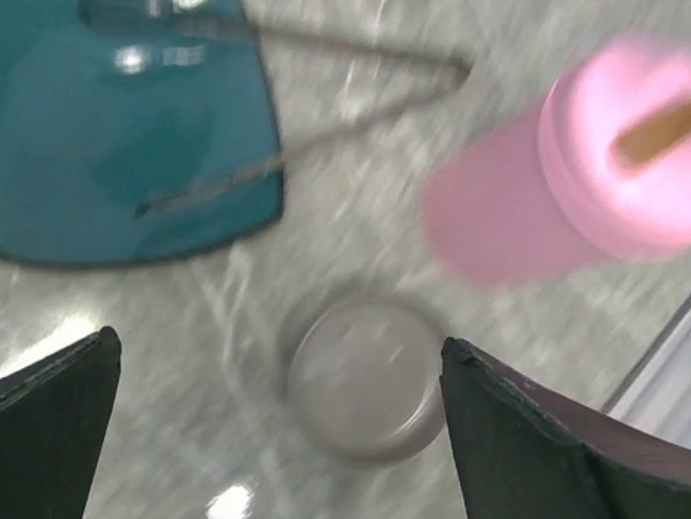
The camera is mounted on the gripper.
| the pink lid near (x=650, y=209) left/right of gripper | Right. |
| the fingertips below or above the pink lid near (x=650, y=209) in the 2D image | Below. |
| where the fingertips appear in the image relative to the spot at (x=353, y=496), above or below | Above. |
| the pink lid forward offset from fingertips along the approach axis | 0.12 meters. |
